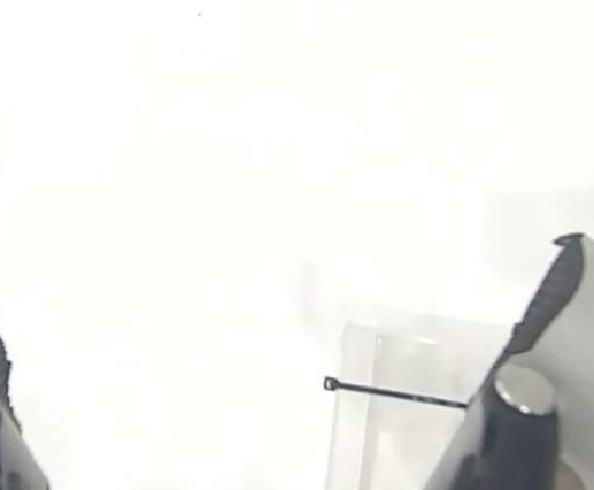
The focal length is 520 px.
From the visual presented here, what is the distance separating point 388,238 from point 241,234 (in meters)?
0.07

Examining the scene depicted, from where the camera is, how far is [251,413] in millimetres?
239

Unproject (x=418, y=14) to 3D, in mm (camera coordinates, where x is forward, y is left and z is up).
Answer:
(229, -54, 103)

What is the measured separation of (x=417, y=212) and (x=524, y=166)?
45 mm

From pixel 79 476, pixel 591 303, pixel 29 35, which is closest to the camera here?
pixel 591 303

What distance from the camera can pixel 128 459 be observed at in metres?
0.27

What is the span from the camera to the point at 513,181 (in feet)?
0.67

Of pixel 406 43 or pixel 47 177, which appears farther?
pixel 47 177

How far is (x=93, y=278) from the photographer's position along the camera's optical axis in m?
0.29

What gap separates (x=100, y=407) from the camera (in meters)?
0.28

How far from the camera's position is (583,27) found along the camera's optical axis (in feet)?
0.66

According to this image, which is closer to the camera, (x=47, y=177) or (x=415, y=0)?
(x=415, y=0)

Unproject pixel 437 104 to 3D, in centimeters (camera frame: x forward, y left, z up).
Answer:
(22.1, -5.9, 6.0)

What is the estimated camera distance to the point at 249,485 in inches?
9.19

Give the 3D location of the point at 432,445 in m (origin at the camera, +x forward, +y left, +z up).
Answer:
(0.203, -0.052, -0.079)

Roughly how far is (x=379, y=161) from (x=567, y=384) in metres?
0.16

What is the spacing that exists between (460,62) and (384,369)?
0.13 meters

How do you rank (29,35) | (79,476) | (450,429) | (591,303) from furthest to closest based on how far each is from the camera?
(29,35) > (79,476) > (450,429) > (591,303)

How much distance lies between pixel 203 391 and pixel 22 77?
0.24m

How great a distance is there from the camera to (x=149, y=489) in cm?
25.6

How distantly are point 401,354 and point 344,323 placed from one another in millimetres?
28

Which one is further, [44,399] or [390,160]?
[44,399]

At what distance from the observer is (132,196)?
0.28 m
